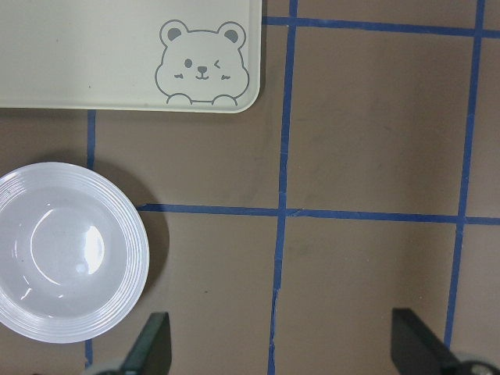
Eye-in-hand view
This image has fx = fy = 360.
Operator: Work out how far left or right the white round plate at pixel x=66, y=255 is from the claw. (in m) A rough figure will do. Digits only. Positive means right.
Robot: -0.25
Operator: Determine if the pale tray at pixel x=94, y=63 is positioned left of the end effector.
Robot: yes
Operator: How much should the hand move up or down, in its own frame, to line up with the pale tray? (in m) A rough figure will do. Digits only. Count down as positive.
Robot: -0.18
Operator: 0.64 meters forward along the gripper axis — would that still leave it short of the white round plate?
Robot: no
Operator: Along the gripper's pointing direction, would the pale tray lie beyond a 0.1 meters advance?
Robot: yes
